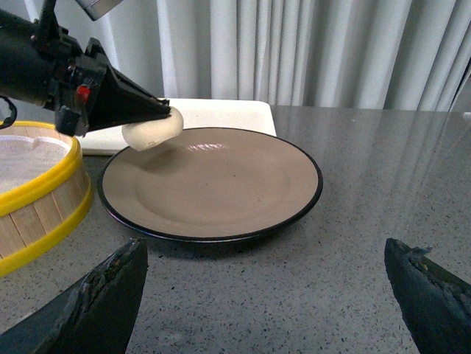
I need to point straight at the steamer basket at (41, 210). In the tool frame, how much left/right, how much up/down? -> 17.6 centimeters left, then 7.8 centimeters down
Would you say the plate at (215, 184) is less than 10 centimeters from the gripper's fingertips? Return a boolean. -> false
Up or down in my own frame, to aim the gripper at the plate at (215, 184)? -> down
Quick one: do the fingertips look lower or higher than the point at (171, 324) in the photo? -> higher
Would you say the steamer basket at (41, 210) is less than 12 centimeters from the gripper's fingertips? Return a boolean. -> false
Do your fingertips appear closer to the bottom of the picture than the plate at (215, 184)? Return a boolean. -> true
